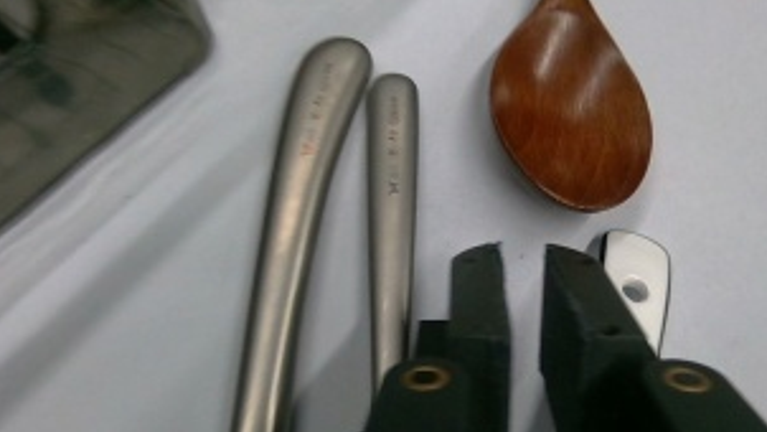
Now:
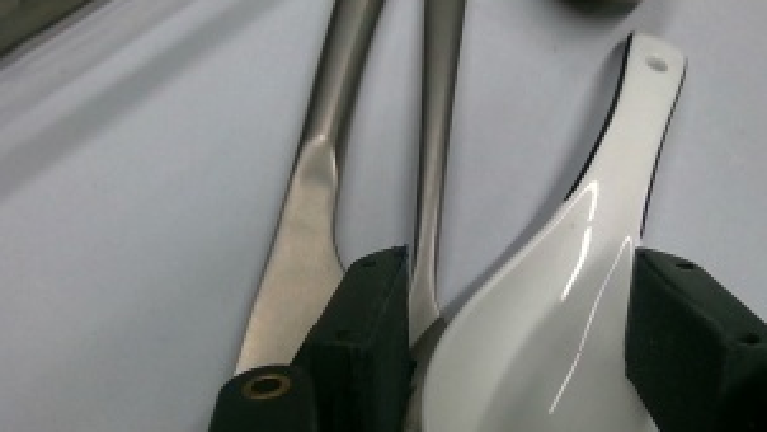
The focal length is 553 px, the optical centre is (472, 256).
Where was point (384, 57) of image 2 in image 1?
[326, 288]
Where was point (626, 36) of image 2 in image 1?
[600, 234]
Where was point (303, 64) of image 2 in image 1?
[230, 309]
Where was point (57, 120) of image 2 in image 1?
out of view
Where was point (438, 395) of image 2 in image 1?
out of view
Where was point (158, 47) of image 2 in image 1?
[52, 301]
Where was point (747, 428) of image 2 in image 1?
on the gripper
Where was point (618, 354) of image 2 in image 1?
out of view
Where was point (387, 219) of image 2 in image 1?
out of view
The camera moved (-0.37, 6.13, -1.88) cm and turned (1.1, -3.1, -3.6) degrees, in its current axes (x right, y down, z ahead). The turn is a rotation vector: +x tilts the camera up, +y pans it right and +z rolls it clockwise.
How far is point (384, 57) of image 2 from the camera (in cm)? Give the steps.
Match in image 1: (326, 288)
Lens distortion: small
With the camera's turn undone = (326, 288) rotated by (-1.1, 3.1, 3.6) degrees = (355, 290)
Disparity in y = 290 - 57 = 233 px
Pixels from centre = 290 - 256 = 34 px
Depth = (focal length × move down - pixels from centre × move ahead) / disparity = (553 × 6.13 - 34 × (-1.88)) / 233 = (3389.89 - (-63.92)) / 233 = 3453.81 / 233 = 14.8 cm
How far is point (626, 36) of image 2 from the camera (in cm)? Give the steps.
Match in image 1: (600, 234)
Lens distortion: small
With the camera's turn undone = (600, 234) rotated by (-1.1, 3.1, 3.6) degrees = (633, 254)
Disparity in y = 254 - 36 = 218 px
Pixels from centre = 254 - 256 = -2 px
Depth = (focal length × move down - pixels from centre × move ahead) / disparity = (553 × 6.13 - (-2) × (-1.88)) / 218 = (3389.89 - 3.76) / 218 = 3386.13 / 218 = 15.5 cm
